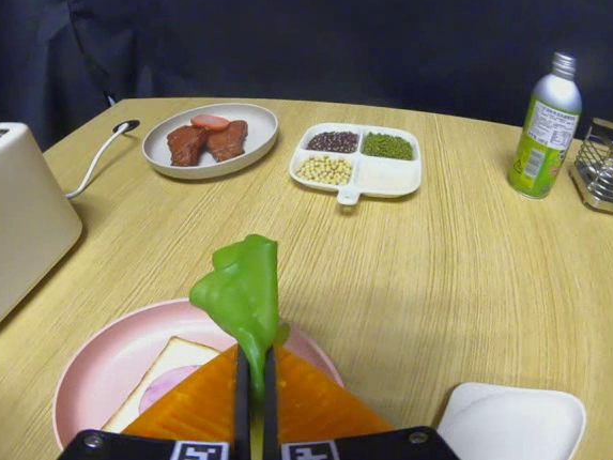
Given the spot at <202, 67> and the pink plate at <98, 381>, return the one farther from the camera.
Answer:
spot at <202, 67>
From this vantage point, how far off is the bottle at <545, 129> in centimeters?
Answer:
30.1
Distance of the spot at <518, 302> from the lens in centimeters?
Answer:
26.1
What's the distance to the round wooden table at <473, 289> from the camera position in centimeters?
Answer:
27.9
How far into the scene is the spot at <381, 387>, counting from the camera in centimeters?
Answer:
22.4
